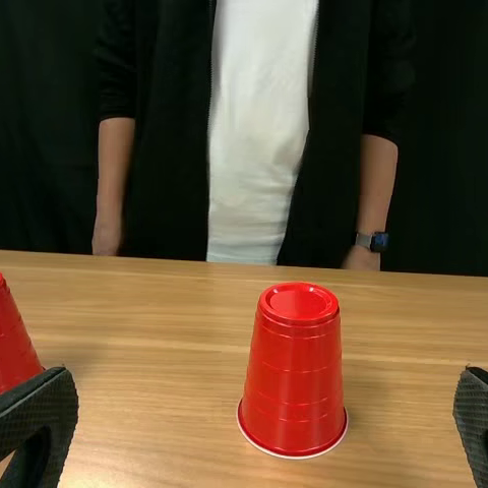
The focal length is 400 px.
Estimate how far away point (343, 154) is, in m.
0.634
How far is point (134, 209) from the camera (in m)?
0.697
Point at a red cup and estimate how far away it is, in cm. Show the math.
Pixel: (292, 416)
Edges: (292, 283), (292, 458)
Apparent size = 458 - 283 = 175 px
Physical size ≈ 13.6 cm
Depth = focal length * physical size / apparent size = 400 * 13.6 / 175 = 31.1 cm
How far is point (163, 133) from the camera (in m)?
0.627
